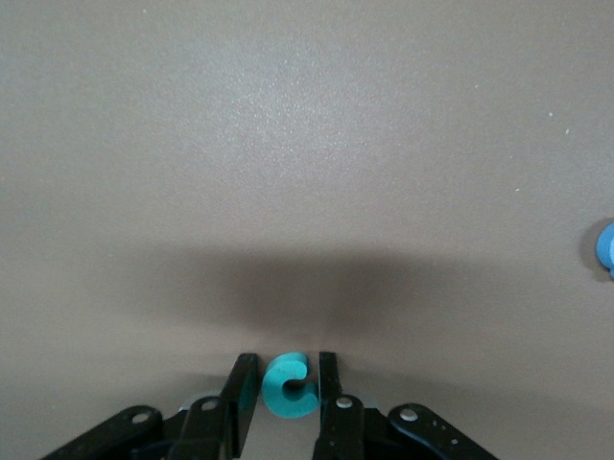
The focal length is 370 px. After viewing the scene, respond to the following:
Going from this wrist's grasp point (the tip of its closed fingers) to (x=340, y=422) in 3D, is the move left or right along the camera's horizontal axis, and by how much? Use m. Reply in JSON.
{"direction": "right", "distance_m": 0.019}

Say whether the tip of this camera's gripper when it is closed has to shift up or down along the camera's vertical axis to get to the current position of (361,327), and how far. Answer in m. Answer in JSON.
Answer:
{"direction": "up", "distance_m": 0.023}

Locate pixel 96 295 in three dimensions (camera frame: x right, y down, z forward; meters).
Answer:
(-0.089, 0.026, 0.154)

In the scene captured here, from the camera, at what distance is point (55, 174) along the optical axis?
14.9cm

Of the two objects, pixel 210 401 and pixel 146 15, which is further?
pixel 146 15

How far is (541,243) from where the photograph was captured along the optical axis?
0.153m

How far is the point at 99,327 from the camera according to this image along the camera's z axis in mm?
156

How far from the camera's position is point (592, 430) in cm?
16.2

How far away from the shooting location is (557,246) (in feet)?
0.502

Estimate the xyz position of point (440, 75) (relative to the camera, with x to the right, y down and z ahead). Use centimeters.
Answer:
(5.1, -6.3, 14.5)

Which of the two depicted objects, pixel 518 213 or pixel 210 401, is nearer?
pixel 210 401

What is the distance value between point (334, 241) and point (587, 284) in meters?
0.108

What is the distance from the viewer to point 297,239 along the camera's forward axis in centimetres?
15.2

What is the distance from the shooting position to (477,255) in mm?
153

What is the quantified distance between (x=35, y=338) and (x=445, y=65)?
0.203 meters

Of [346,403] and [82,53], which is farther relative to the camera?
[82,53]

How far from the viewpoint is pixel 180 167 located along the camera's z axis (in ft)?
0.488

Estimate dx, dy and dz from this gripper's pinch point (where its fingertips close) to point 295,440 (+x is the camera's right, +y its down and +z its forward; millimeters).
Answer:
(4, 28, -3)

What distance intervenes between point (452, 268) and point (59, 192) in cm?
16.4

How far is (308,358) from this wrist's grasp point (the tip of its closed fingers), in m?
0.015

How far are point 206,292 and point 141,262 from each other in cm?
3.0

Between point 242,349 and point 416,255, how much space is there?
0.083 metres

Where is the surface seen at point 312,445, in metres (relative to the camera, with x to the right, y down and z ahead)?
(0.001, 0.093, 0.162)

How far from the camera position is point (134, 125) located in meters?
0.147

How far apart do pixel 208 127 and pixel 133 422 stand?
0.346 ft
